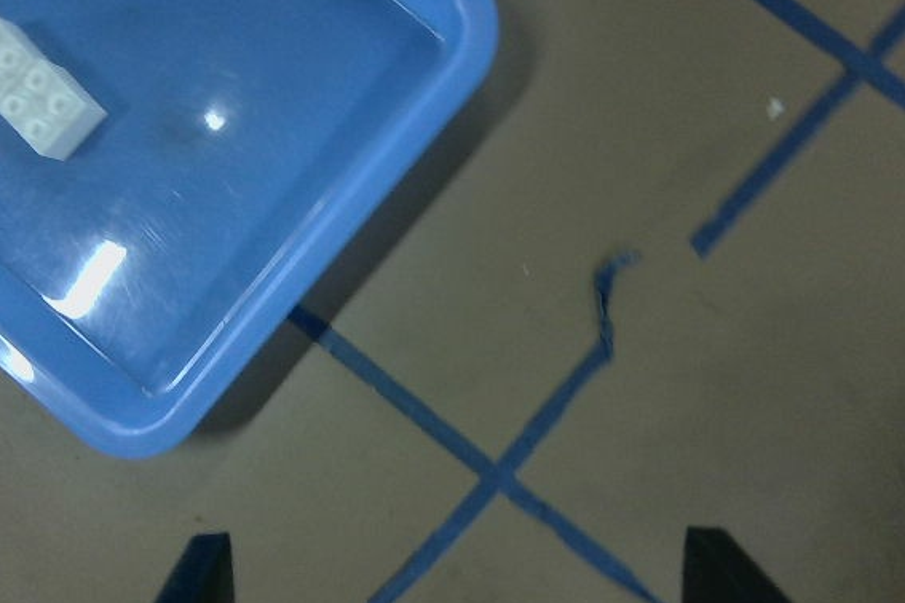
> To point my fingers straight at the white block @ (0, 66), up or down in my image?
Should be up.
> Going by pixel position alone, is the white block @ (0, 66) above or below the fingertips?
The white block @ (0, 66) appears above the fingertips in the picture.
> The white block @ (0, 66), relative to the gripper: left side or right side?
For the white block @ (0, 66), it's left.
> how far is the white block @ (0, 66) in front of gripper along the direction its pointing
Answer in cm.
Around 19.6 cm to go.
